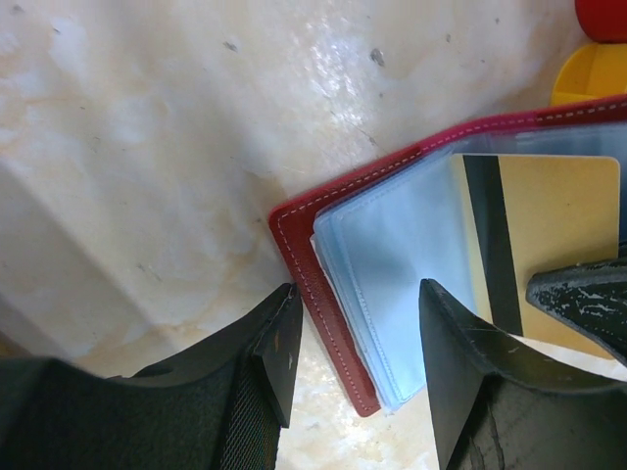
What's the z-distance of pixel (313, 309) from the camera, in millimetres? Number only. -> 157
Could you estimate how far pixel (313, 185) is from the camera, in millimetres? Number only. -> 141
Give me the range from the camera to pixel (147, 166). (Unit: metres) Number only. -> 0.126
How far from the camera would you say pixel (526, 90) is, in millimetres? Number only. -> 148
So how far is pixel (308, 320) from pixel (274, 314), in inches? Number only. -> 2.1
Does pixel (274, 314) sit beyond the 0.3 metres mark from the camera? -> No
